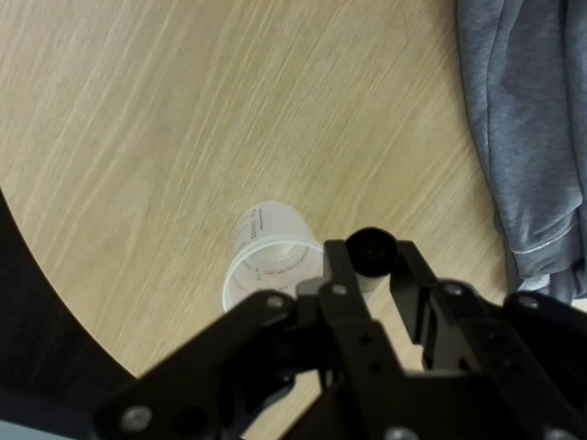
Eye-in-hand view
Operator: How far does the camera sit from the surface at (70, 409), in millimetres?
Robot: It's roughly 1420 millimetres from the lens.
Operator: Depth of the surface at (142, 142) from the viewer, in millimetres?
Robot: It's about 384 millimetres away.
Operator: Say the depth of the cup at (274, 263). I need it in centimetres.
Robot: I'd say 41.4 centimetres.
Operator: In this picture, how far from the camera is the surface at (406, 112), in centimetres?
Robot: Maybe 40.8 centimetres.
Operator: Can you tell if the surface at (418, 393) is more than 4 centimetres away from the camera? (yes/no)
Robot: Yes
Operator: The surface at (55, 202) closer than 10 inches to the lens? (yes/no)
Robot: No
